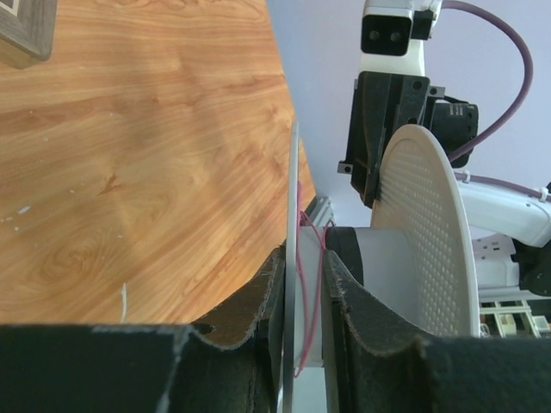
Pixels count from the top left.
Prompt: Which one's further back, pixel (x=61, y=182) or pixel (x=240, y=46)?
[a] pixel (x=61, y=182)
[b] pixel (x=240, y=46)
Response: b

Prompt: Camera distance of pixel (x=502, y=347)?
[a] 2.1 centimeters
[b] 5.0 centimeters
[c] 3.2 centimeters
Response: c

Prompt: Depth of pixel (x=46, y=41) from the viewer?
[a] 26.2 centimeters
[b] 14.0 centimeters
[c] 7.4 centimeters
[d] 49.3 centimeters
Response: a

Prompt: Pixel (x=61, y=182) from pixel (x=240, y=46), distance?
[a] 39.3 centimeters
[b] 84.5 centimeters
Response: a

